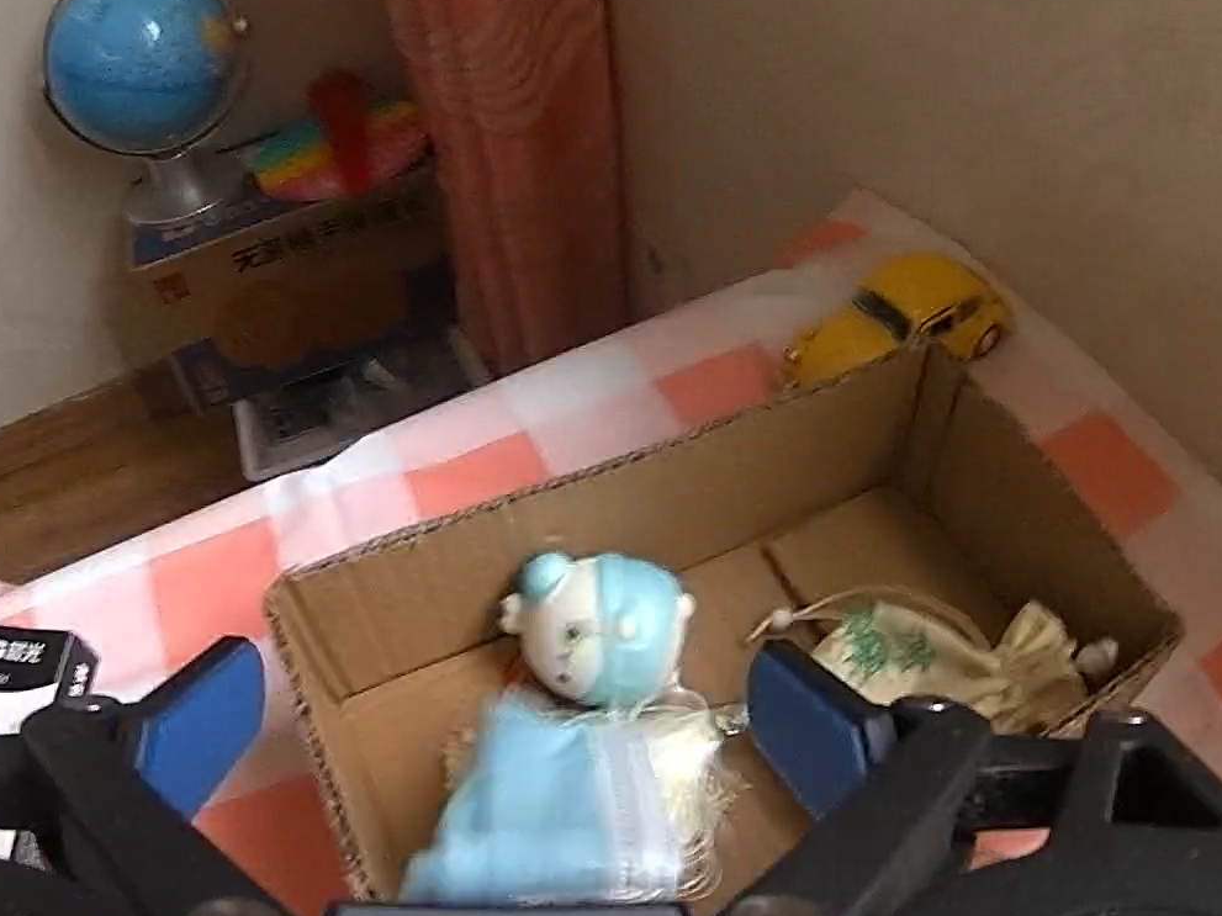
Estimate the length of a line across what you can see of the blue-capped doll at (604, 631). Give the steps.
Actual size ≈ 5.7 cm
Opposite edges: (501, 608), (681, 648)
Size in pixels = √((681 - 501)² + (648 - 608)²) = 184 px
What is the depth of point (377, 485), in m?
0.37
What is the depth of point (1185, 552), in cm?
28.3
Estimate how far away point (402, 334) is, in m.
1.04
